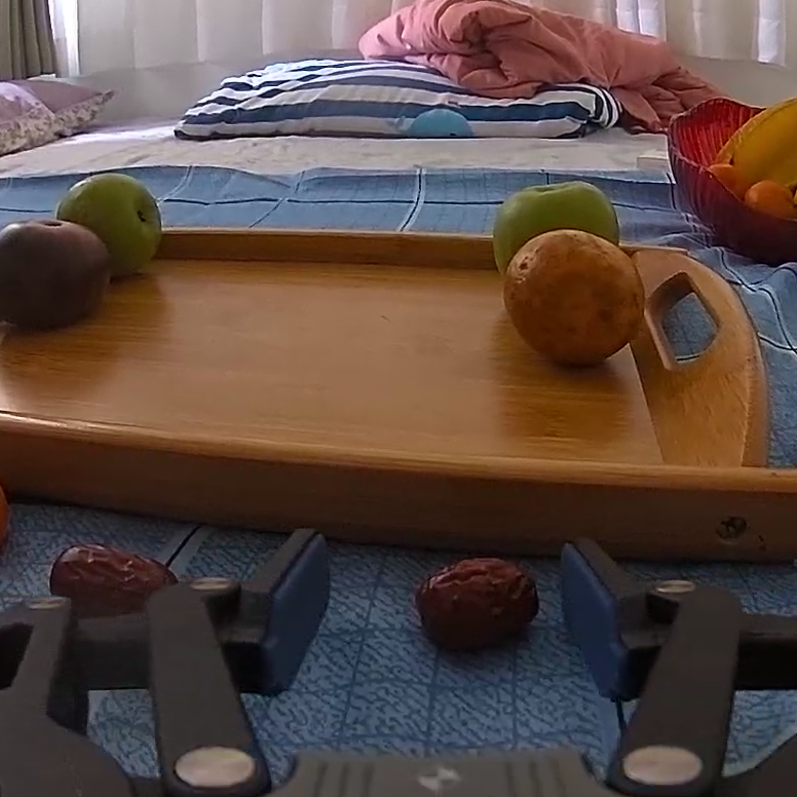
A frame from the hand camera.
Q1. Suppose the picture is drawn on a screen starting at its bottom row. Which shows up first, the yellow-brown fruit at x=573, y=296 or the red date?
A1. the red date

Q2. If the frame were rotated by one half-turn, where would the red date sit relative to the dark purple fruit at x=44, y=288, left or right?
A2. left

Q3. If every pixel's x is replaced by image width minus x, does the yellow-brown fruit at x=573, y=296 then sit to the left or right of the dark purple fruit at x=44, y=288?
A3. left

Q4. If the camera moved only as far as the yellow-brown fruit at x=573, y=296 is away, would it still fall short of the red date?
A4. no

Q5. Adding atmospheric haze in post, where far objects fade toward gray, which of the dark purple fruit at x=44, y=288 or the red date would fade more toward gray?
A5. the dark purple fruit

